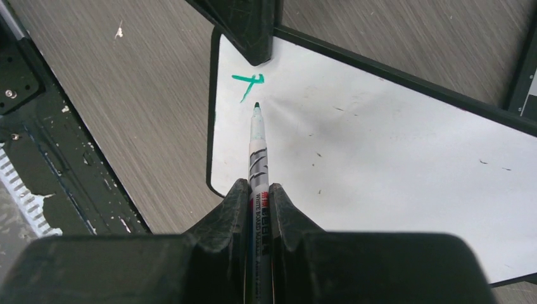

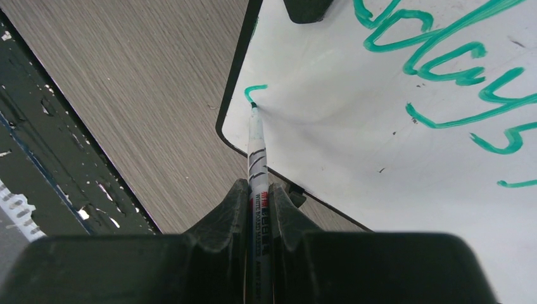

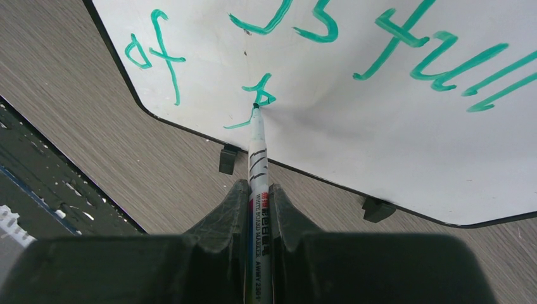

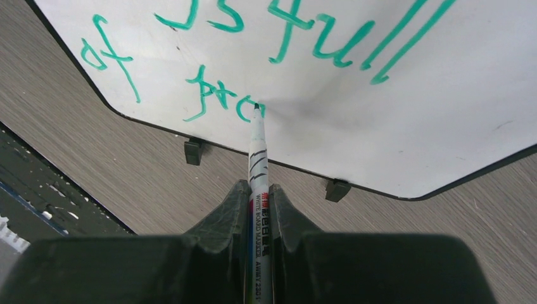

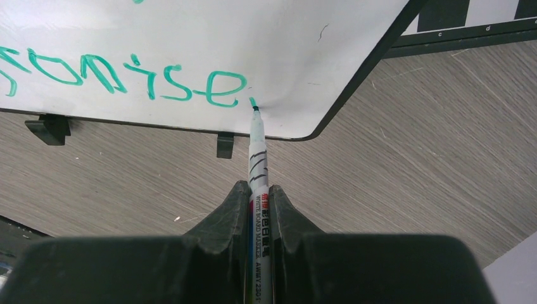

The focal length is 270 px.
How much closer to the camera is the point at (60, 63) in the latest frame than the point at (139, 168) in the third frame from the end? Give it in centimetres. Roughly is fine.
14
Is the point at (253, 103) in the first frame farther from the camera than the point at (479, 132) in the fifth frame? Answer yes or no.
No
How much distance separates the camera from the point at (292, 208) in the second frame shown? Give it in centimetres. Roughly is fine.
10
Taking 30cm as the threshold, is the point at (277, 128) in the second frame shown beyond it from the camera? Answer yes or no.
No
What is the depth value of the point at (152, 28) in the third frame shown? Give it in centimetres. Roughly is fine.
15
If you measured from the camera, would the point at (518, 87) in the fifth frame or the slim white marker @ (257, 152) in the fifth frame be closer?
slim white marker @ (257, 152) in the fifth frame
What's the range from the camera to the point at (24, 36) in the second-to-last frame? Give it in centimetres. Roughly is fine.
27
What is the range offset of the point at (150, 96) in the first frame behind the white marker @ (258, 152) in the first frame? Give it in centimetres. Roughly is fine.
19
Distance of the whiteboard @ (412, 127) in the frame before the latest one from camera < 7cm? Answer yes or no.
No
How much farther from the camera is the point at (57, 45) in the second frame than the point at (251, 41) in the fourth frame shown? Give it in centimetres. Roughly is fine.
11
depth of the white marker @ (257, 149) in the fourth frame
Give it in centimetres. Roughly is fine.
15
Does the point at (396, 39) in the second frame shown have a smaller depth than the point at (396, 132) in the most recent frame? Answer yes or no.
Yes
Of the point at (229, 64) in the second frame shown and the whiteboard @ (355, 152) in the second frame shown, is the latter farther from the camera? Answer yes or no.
No
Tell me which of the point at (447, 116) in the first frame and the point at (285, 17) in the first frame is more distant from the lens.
point at (285, 17) in the first frame
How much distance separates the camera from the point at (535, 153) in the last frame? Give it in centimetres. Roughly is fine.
27
